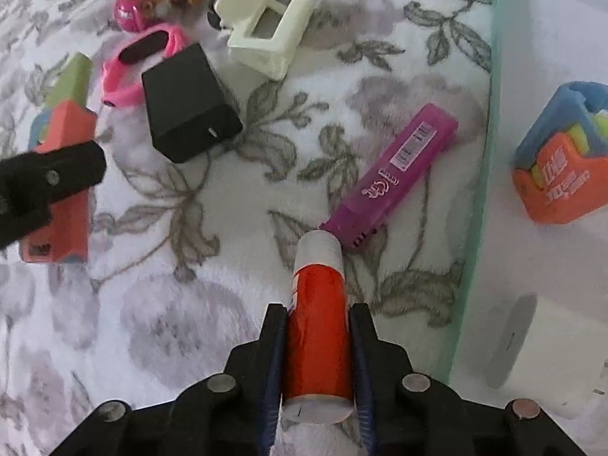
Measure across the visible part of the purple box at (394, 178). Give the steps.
True span: about 2.0 cm
Edge pixels: (375, 162), (409, 191)
Span in pixels = sqrt((409 - 375)^2 + (191 - 162)^2) = 45 px
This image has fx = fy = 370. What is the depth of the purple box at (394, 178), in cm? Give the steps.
Distance from the camera = focal length * true span / span in pixels = 370 * 2.0 / 45 = 16.4 cm
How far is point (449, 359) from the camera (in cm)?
12.3
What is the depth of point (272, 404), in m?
0.08
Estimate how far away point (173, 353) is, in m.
0.16
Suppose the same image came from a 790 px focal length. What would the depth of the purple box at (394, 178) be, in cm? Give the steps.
Distance from the camera = focal length * true span / span in pixels = 790 * 2.0 / 45 = 35.1 cm
